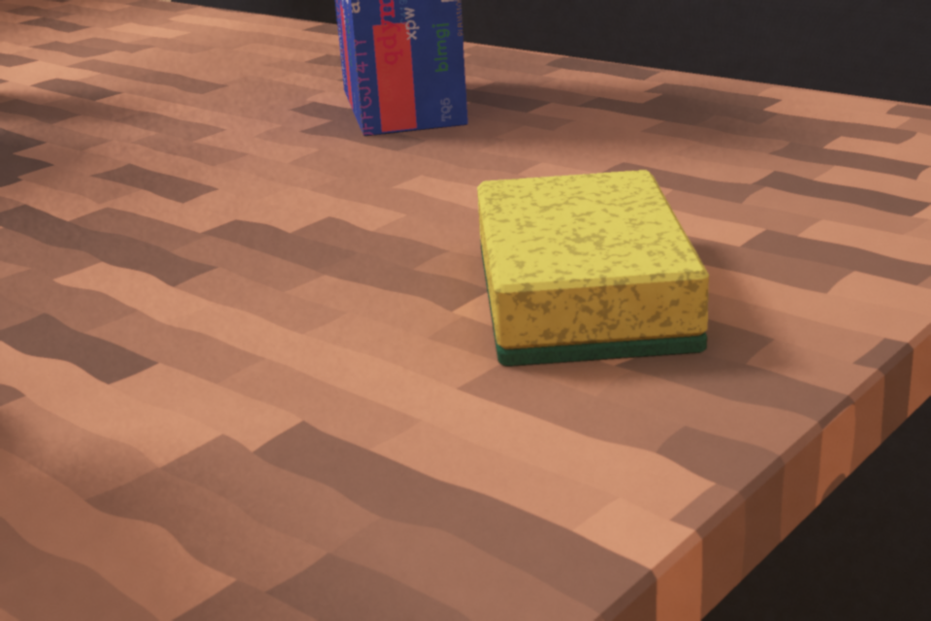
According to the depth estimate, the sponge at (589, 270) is 16.3 inches from the camera.
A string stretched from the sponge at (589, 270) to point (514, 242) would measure 1.4 inches.
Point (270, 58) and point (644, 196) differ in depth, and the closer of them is point (644, 196).
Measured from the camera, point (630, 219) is 17.8 inches away.
